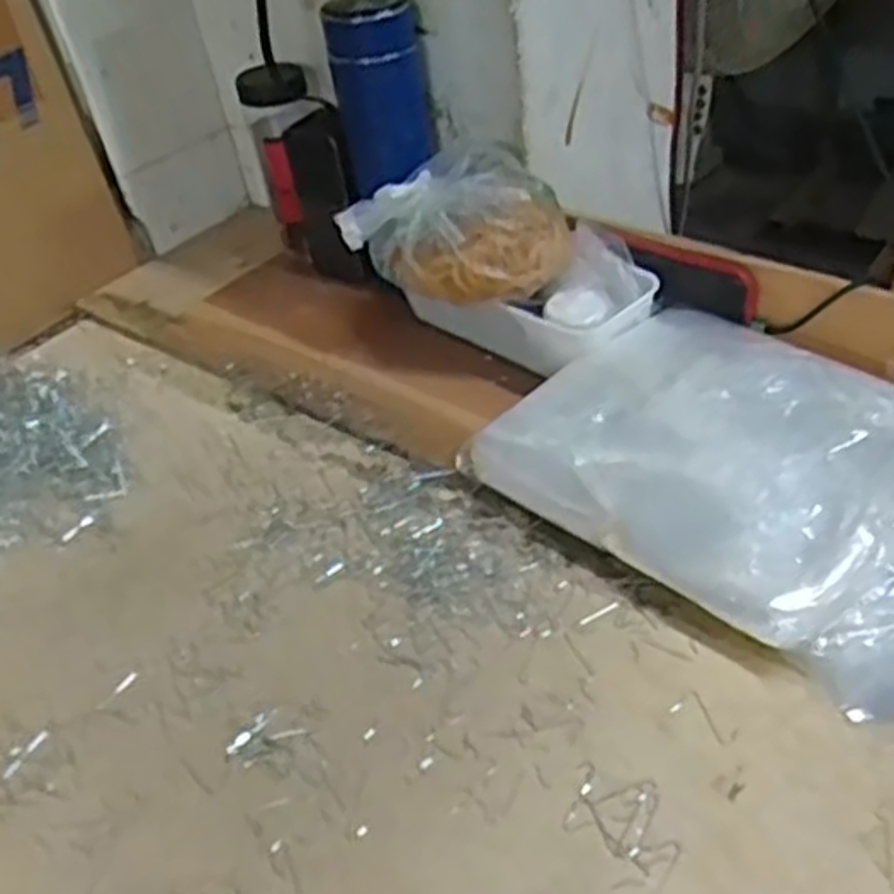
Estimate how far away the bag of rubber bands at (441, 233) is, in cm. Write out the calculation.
Edges: (336, 222), (567, 222)
Actual size ≈ 15.9 cm
Size in pixels = 567 − 336 = 231 px
Focal length ≈ 1010 px
Depth = focal length × actual size ÷ size in pixels = 1010 × 15.9 ÷ 231 = 69.5 cm
